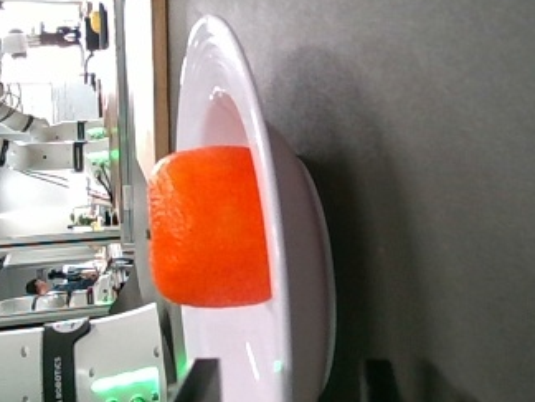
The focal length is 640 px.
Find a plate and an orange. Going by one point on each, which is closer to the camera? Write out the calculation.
Plate: at (253, 366), depth ≈ 28.4 cm
Orange: at (208, 260), depth ≈ 23.5 cm
Comparison: 23.5 < 28.4
Closer to the camera: orange
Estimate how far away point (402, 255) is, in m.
0.176
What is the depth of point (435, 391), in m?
0.162
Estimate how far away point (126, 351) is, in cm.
77.5
